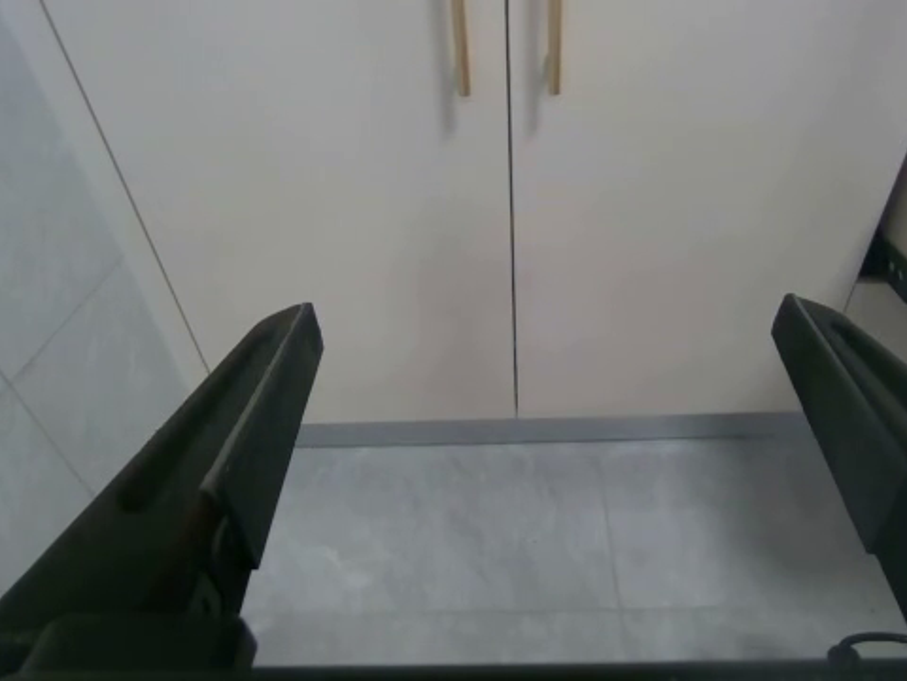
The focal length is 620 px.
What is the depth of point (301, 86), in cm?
55.3
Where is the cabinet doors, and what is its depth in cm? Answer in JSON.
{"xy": [696, 190], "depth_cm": 63.4}
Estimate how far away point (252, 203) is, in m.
0.630
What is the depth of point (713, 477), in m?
0.912
